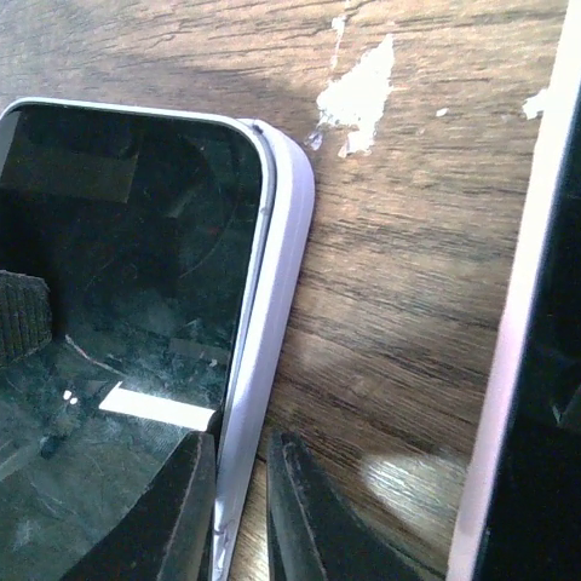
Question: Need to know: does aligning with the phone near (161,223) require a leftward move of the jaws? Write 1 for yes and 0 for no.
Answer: 1

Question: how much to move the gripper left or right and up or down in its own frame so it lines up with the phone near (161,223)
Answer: Move the gripper 1.6 cm left and 4.3 cm up.

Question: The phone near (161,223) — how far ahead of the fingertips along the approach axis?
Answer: The phone near (161,223): 2.1 cm.

